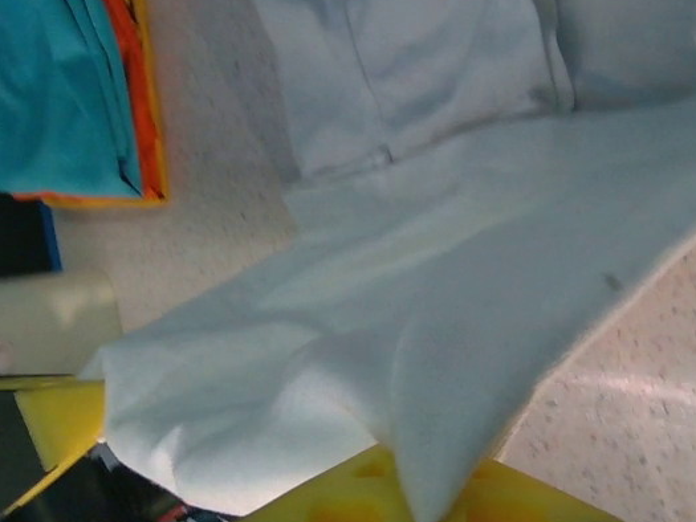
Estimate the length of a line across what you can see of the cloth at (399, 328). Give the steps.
Physical span ≈ 23.4 cm
Opposite edges: (189, 501), (675, 103)
Apparent span = √((675 − 189)² + (501 − 103)²) = 628 px
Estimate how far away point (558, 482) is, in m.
0.268
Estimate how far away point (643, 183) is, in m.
0.197
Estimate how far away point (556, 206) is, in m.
0.214
